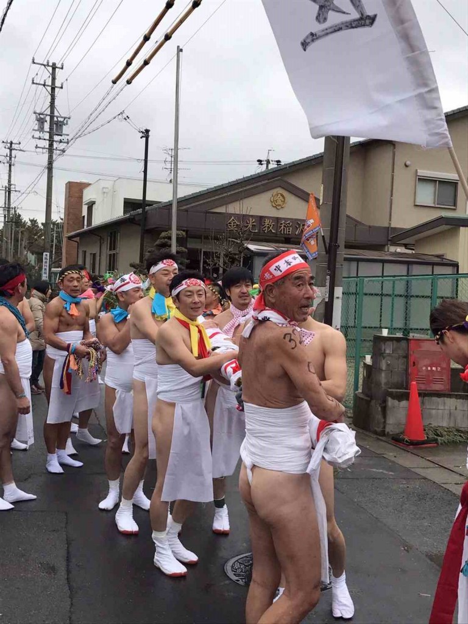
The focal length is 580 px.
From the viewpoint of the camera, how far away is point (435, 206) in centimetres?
2480

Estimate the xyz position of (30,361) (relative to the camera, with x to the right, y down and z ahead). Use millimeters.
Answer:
(-1884, 455, 5387)

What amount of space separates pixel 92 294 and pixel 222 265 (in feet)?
41.6

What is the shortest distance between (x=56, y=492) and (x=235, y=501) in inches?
65.8

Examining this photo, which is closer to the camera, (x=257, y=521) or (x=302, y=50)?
(x=257, y=521)

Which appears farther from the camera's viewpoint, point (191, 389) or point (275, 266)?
point (191, 389)

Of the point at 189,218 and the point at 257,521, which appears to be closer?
the point at 257,521

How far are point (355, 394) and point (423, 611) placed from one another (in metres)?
5.04

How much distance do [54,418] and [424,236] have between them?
17.2 metres

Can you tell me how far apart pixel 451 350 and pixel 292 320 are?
2.52 feet

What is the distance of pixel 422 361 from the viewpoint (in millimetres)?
7891

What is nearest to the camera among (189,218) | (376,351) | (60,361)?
(60,361)

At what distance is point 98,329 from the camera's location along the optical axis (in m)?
5.73

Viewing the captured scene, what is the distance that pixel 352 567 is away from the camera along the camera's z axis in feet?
13.5

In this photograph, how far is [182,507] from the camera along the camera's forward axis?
13.3ft

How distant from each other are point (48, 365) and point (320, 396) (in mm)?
4535

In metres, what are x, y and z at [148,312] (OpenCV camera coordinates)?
(-0.69, 0.00, 4.70)

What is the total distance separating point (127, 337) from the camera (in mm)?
5309

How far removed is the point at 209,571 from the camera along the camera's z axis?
4.00 metres

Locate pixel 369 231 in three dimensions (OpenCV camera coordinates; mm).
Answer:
(5527, -3291, 23688)

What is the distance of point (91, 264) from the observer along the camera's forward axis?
105ft

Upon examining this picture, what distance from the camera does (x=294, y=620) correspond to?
2.53m

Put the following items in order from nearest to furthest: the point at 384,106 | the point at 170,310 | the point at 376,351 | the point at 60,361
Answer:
the point at 384,106 → the point at 170,310 → the point at 60,361 → the point at 376,351
